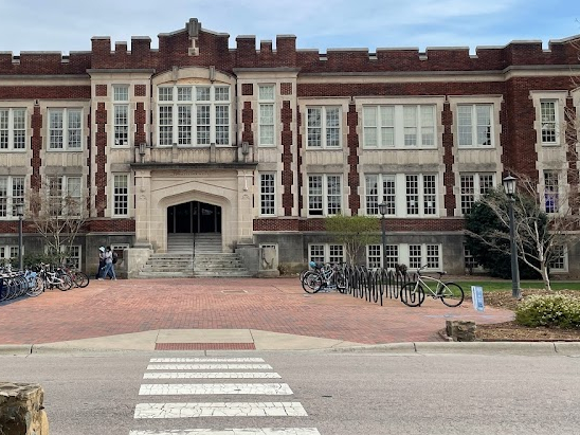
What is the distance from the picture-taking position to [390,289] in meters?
26.0

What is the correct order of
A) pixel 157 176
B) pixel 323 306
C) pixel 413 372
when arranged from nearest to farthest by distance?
pixel 413 372, pixel 323 306, pixel 157 176

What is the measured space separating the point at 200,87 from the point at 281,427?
3391 cm

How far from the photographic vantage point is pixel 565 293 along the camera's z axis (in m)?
18.1

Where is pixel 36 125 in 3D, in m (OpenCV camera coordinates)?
(-13.70, -4.97, 40.61)

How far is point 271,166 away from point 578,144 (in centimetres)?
2161

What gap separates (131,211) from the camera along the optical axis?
40.4m

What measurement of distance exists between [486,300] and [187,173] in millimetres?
19376

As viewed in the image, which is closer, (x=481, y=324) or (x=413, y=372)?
(x=413, y=372)

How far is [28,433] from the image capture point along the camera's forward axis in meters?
6.27

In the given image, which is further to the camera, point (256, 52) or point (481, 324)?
point (256, 52)

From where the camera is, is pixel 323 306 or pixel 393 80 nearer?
pixel 323 306

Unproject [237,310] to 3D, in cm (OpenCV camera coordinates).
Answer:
(-142, 249, 2094)

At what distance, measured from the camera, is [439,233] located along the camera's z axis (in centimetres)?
4228

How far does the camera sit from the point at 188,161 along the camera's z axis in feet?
131

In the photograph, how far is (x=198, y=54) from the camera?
40.7m

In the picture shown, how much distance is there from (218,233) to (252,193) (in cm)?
419

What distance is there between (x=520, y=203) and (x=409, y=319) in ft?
52.8

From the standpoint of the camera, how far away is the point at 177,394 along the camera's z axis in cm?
1003

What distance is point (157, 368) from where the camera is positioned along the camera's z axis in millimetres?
12087

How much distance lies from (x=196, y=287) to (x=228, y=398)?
19805 mm

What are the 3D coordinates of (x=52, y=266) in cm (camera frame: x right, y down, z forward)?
(-1021, 211, 3262)

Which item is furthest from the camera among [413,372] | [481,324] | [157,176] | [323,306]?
[157,176]
